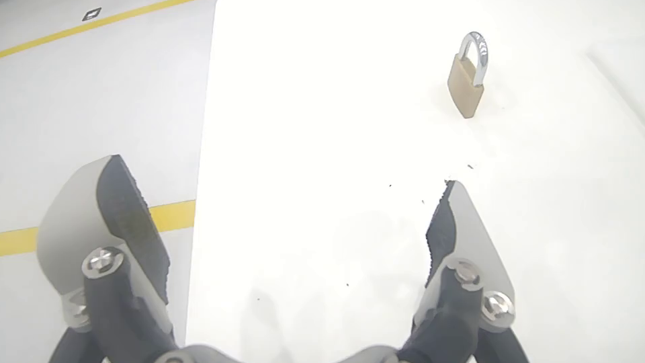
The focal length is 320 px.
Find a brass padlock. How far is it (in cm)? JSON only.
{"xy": [466, 79], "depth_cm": 25.7}
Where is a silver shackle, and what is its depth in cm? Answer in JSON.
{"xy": [472, 37], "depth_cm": 24.2}
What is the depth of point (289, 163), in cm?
28.4
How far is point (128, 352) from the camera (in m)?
0.07
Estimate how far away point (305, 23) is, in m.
0.39
